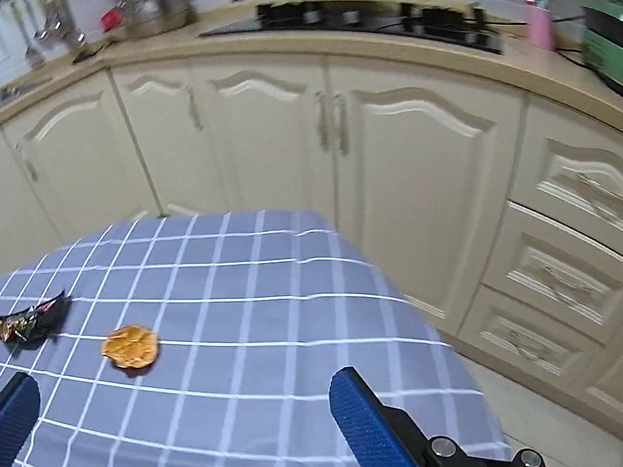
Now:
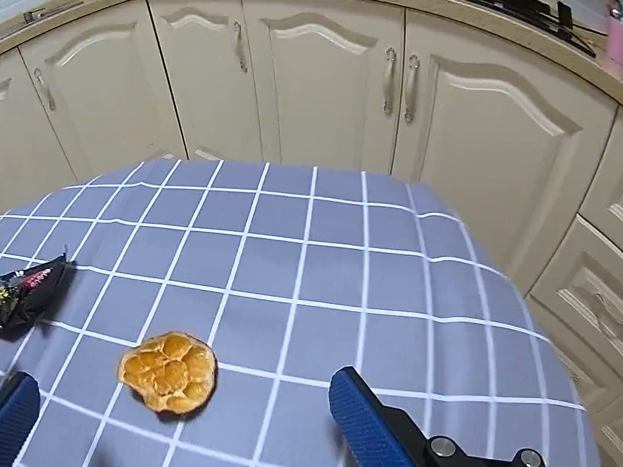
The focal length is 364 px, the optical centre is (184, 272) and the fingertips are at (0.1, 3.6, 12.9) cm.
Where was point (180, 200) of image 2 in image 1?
[136, 249]
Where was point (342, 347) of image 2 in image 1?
[235, 332]
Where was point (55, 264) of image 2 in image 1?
[57, 299]
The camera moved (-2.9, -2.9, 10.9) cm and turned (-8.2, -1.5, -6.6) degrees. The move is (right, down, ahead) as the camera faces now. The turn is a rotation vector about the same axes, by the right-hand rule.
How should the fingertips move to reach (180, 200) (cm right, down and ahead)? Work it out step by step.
Same point in image 1: (136, 249)
Lens distortion: small
Without the rotation = (136, 249) rotated by (8.2, 1.5, 6.6) degrees = (151, 191)
Parallax in x = 151 - 180 = -29 px
Pixels from centre = 151 - 184 = -33 px
Depth = (focal length · move right - pixels from centre · move ahead) / parallax = (364 · (-2.9) - (-33) · 10.9) / (-29) = (-1055.6 - (-359.7)) / (-29) = -695.9 / (-29) = 24.0 cm
Right of the camera = (x - centre x) · depth / focal length = (180 - 184) · 24.0 / 364 = -0.3 cm
Down from the camera = (y - centre y) · depth / focal length = (200 - 272) · 24.0 / 364 = -4.7 cm
From the fingertips = (right, down, depth) - fingertips = (-0.3, -4.7, 24.0) - (0.1, 3.6, 12.9) = (-0.4, -8.3, 11.1) cm
Would closing now pinch that exact spot? no
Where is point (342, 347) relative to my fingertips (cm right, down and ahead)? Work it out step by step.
Same point in image 1: (235, 332)
Lens distortion: too large to triangulate
Depth ≈ 14.6 cm
Right of the camera ≈ 6.9 cm
Down from the camera ≈ 3.3 cm
From the fingertips = (right, down, depth) - fingertips = (6.9, 3.3, 14.6) - (0.1, 3.6, 12.9) = (6.8, -0.3, 1.7) cm
Would closing now pinch that exact spot? no
